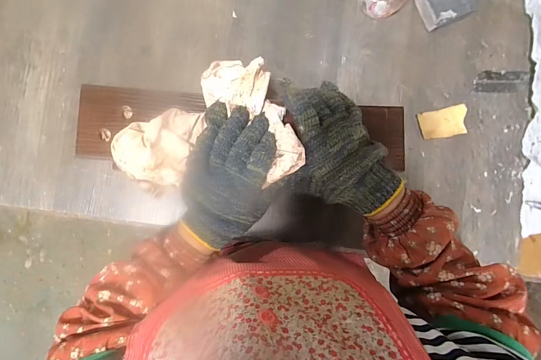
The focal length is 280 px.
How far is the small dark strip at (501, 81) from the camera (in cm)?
46.6
